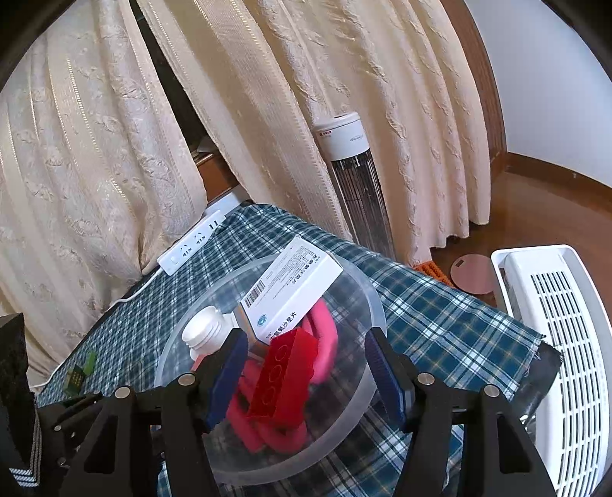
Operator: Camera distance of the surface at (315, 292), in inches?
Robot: 7.0 inches
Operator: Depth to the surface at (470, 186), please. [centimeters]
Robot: 99.6 centimeters
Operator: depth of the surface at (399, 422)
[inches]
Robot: 2.3 inches
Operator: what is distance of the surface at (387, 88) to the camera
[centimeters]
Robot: 56.6 centimeters
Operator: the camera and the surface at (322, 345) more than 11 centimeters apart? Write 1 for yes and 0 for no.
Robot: 1
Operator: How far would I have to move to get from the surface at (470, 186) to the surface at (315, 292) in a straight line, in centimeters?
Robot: 123.5 centimeters
